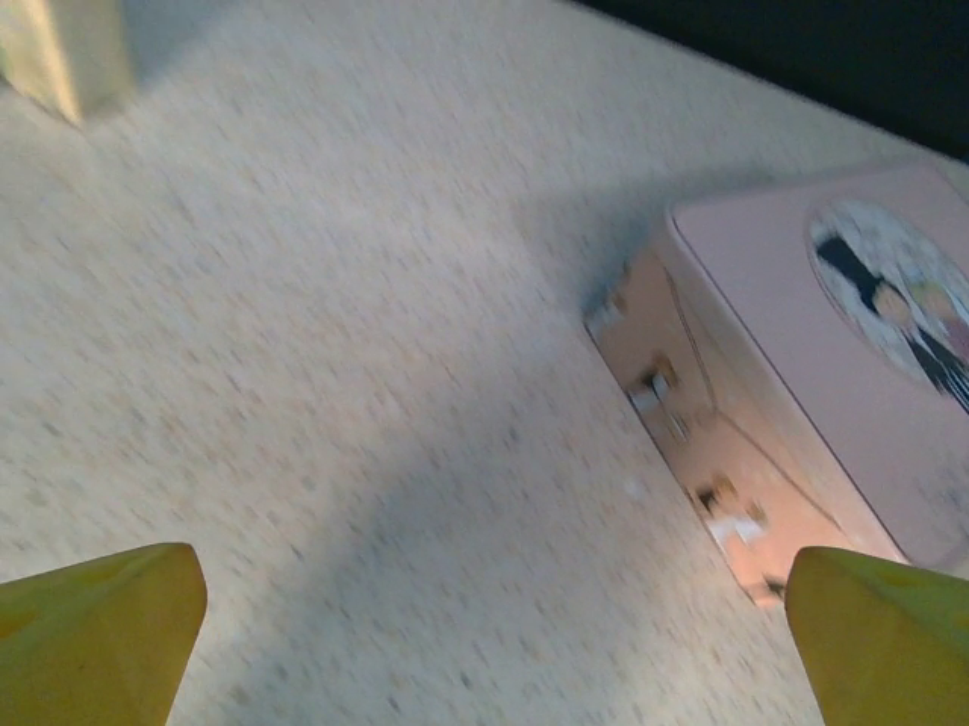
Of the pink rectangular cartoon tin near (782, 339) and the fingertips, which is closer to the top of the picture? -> the pink rectangular cartoon tin near (782, 339)
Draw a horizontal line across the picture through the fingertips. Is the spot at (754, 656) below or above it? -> below
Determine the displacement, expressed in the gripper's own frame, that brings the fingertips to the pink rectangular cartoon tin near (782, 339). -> 11.9 centimetres right; 2.9 centimetres down; 15.5 centimetres forward
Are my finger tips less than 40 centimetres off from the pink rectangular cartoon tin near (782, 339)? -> yes
